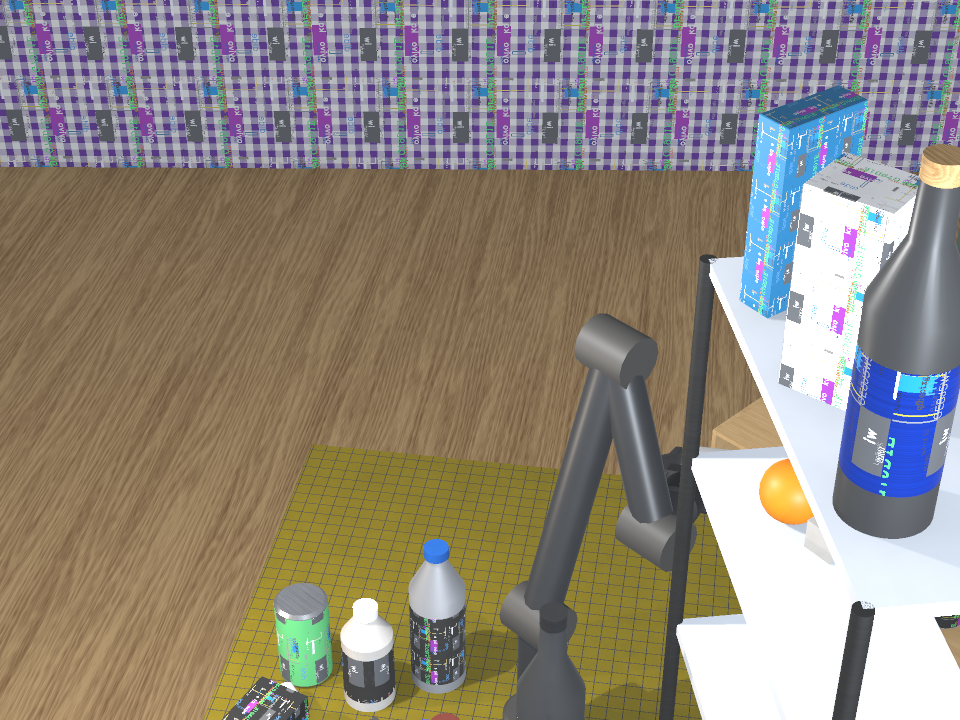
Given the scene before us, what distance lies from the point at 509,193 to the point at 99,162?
4.033ft

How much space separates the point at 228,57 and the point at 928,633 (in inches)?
143.38

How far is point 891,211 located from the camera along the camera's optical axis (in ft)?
4.12

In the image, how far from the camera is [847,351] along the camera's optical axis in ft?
4.39

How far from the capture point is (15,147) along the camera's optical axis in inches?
194.72

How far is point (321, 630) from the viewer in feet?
6.68

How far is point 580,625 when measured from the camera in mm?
2171

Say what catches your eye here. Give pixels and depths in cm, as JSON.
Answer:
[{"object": "bottle", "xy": [906, 368], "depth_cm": 115.3}]

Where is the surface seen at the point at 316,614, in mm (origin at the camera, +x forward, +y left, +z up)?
(2018, 198, -308)

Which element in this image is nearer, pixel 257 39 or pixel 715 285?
pixel 715 285

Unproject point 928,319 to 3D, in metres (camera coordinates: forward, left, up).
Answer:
(1.131, -0.304, 0.027)

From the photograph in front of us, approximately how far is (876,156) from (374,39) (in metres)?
1.51

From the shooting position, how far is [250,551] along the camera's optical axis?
358.1cm

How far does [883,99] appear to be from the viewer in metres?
4.82

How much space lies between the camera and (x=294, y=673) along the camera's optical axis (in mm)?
2066

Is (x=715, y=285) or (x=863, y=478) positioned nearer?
(x=863, y=478)

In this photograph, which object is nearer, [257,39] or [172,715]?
[172,715]

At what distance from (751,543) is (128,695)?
1.96m
